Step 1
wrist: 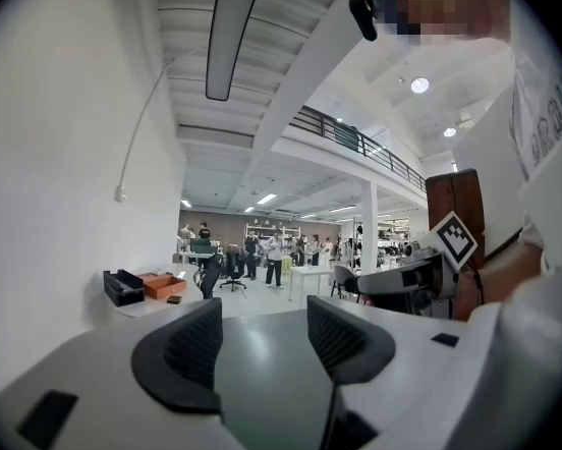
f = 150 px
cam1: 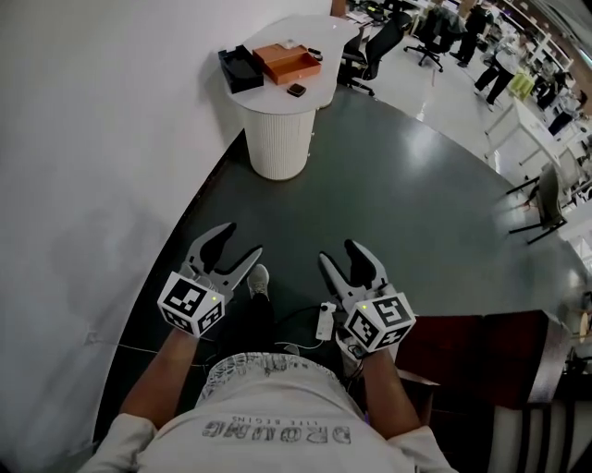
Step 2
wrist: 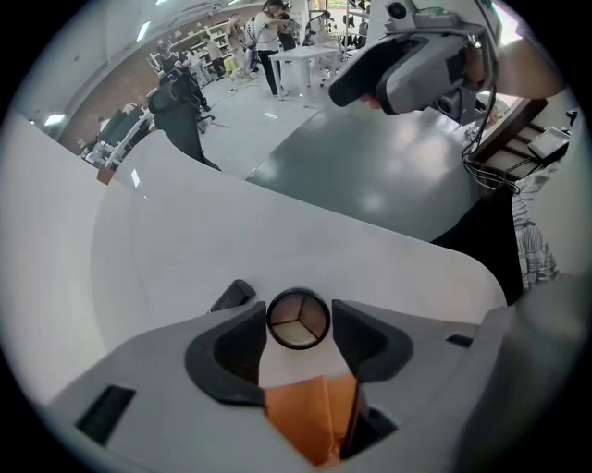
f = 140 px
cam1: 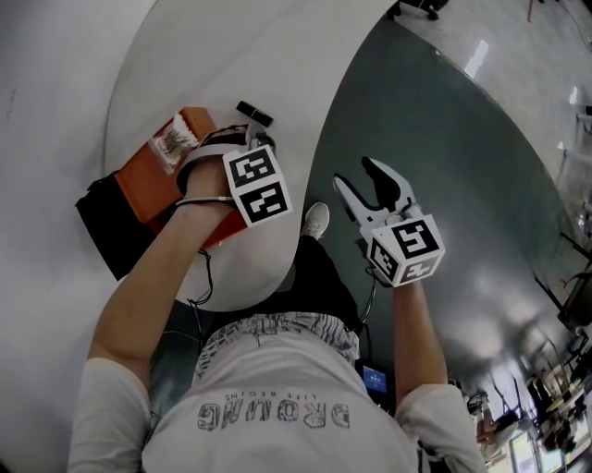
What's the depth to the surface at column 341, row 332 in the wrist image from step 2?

Depth: 0.08 m.

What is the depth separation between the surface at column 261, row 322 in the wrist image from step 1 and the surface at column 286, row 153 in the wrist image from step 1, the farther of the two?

0.33 m behind.

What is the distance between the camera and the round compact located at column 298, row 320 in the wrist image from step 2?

Its depth is about 0.09 m.

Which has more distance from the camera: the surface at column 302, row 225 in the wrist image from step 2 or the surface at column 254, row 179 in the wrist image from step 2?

The surface at column 254, row 179 in the wrist image from step 2 is the farther one.

